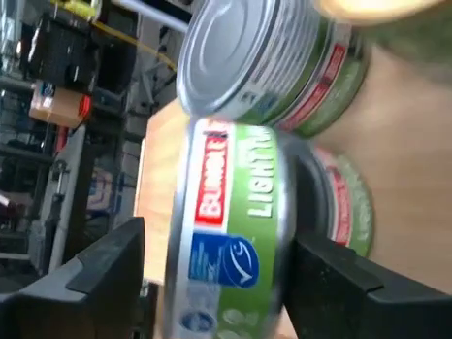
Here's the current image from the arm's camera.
[request] how far sideways is the gold tin at (407, 24) from the tool tip
(in inches) Tell me briefly.
[reply] Just about 2.0 inches right.
